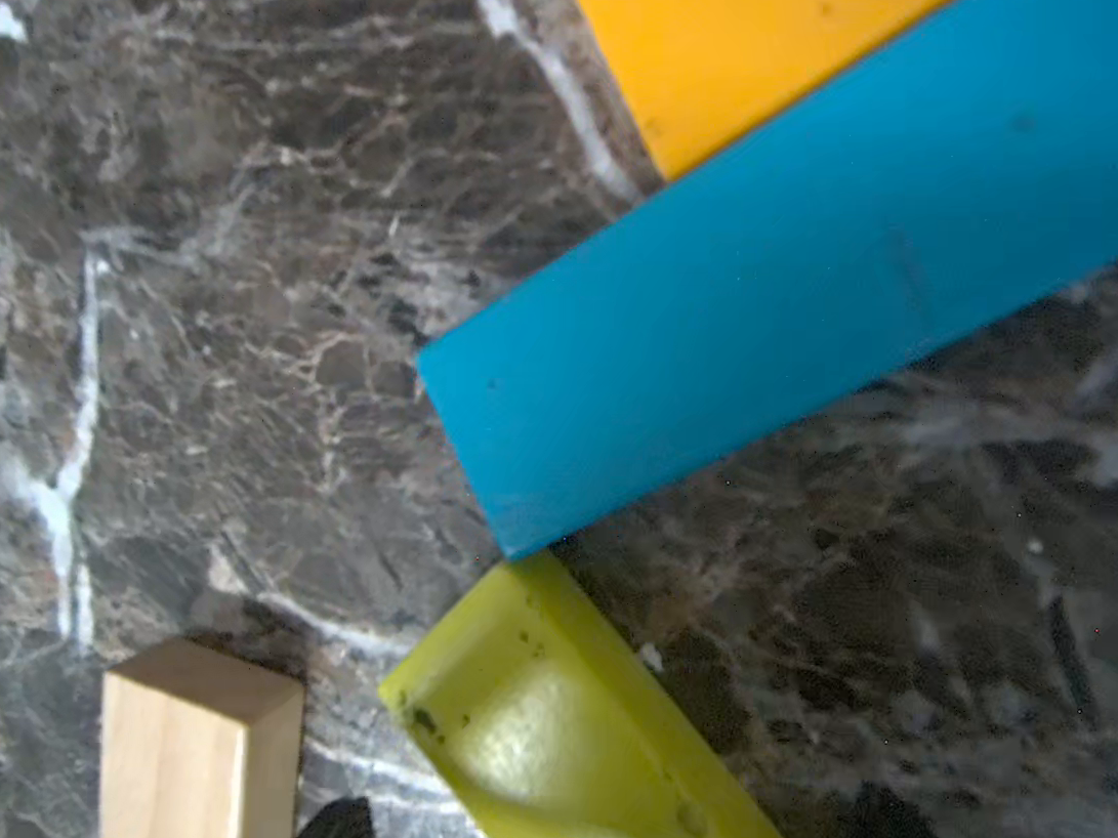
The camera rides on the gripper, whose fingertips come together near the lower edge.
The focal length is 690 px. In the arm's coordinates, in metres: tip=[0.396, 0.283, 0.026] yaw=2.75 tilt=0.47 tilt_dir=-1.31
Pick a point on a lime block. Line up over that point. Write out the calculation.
Lime block: at (541, 710)
Spot straight below the gripper: (604, 830)
Error right in the picture ~ -0.007 m
Error up in the picture ~ 0.018 m
Picture right, in the arm's axes = (cos(yaw), sin(yaw)) = (cos(2.75), sin(2.75)) = (-0.924, 0.382)
Picture up, in the arm's axes = (-sin(yaw), cos(yaw)) = (-0.382, -0.924)
Move = error right * picture right + error up * picture up = -0.007 * (-0.924, 0.382) + 0.018 * (-0.382, -0.924) = (0.000, -0.019) m
Target = tip + move = (0.396, 0.283) + (0.000, -0.019) = (0.396, 0.264) m
Length of the move = sqrt(0.000**2 + (-0.019)**2) = 0.019 m
Lined up before moving (within 0.02 m)? 0.019 < 0.02, so yes
